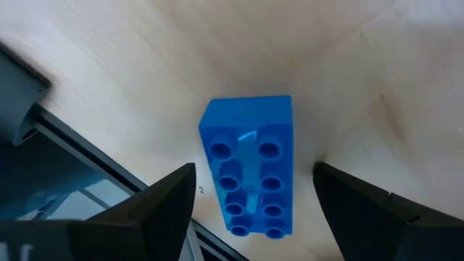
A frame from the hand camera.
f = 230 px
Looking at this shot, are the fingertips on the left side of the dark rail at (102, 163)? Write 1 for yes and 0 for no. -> 0
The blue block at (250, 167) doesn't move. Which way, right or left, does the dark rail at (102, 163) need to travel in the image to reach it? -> right
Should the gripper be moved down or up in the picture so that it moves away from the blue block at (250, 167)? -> down
